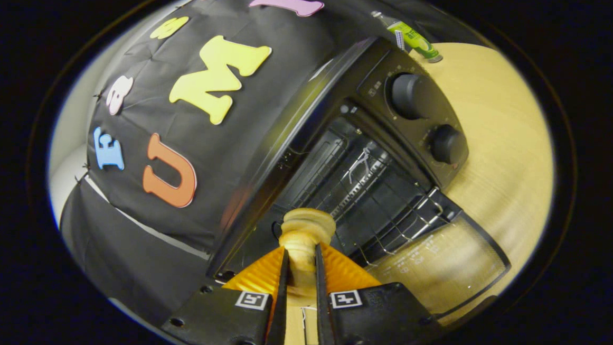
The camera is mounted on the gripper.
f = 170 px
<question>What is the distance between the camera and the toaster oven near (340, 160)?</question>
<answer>~0.300 meters</answer>
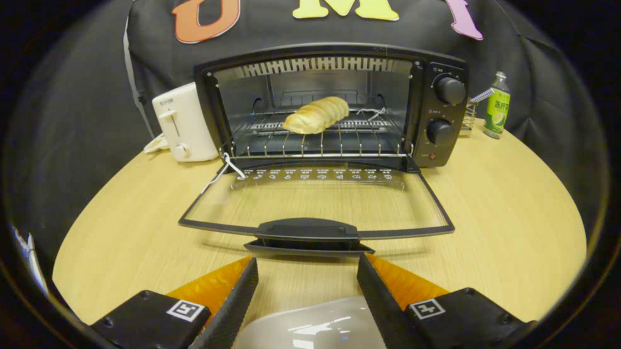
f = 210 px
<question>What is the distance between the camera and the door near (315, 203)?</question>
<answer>~0.232 meters</answer>
